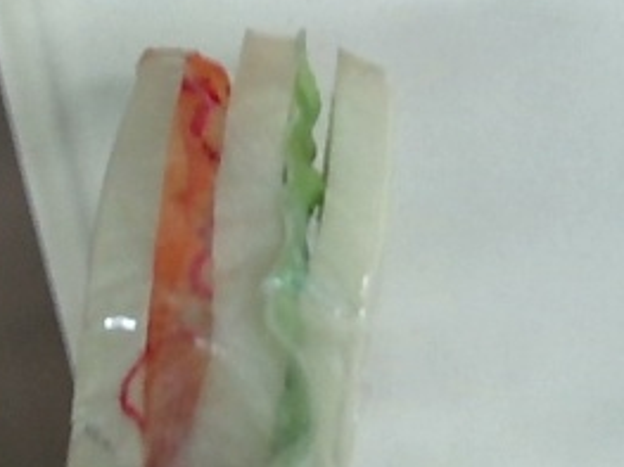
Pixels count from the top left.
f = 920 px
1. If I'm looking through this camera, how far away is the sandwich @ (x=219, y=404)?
About 0.121 m
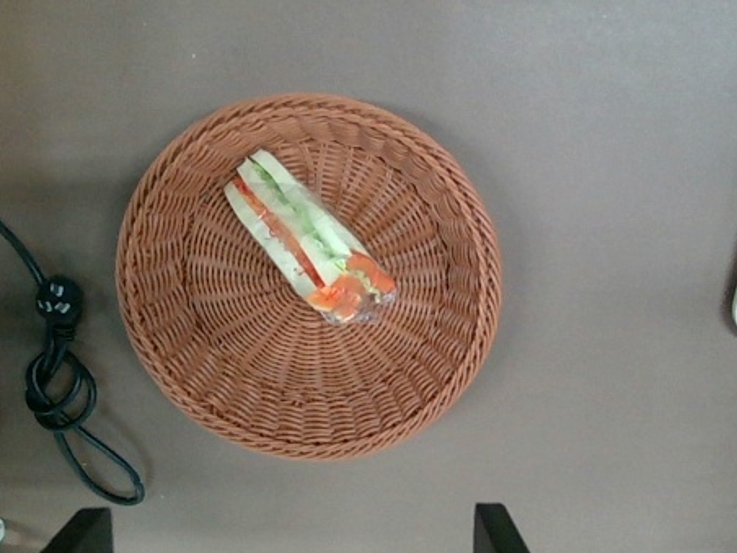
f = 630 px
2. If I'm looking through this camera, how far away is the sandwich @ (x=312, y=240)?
About 0.432 m
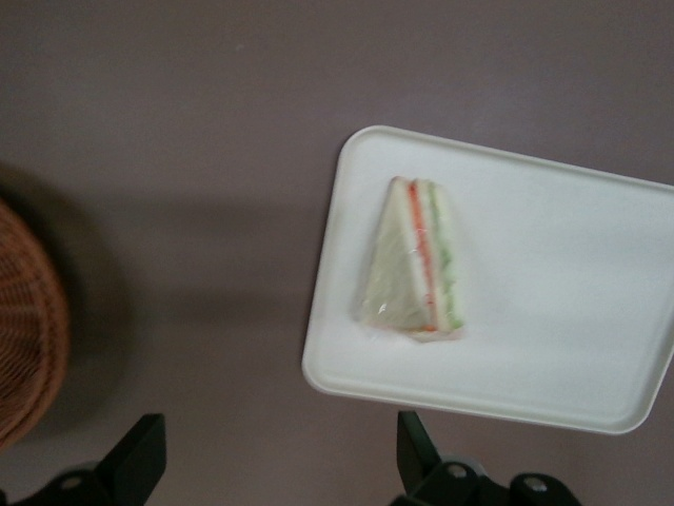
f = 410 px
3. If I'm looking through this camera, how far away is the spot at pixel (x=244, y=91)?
About 0.363 m
